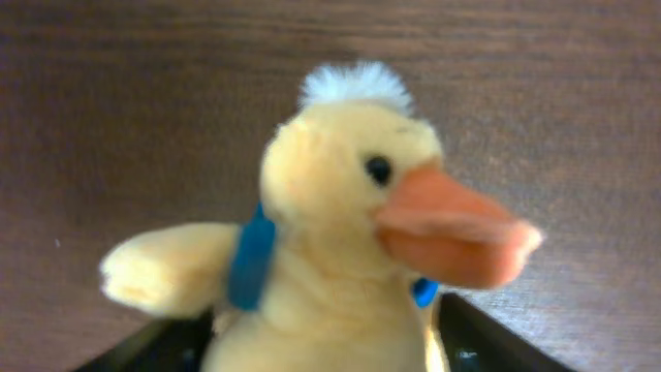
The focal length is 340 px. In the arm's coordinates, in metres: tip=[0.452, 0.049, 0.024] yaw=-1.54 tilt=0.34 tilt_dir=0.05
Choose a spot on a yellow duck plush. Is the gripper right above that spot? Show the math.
Yellow duck plush: pixel (379, 225)
Going straight down, the gripper lands at: (326, 307)
Gap right in the image ≈ 0.012 m
Gap up in the image ≈ 0.028 m
Image right, in the arm's axes = (cos(yaw), sin(yaw)) = (cos(-1.54), sin(-1.54)) = (0.031, -1.000)
Image up, in the arm's axes = (-sin(yaw), cos(yaw)) = (1.000, 0.031)
Move = gap right × image right + gap up × image up = 0.012 × (0.031, -1.000) + 0.028 × (1.000, 0.031) = (0.028, -0.011) m
Target = tip + move = (0.452, 0.049) + (0.028, -0.011) = (0.480, 0.038) m
Length of the move = √(0.028² + (-0.011)²) = 0.030 m
Lined up (within 0.02 m)? 0.030 ≥ 0.02, so no
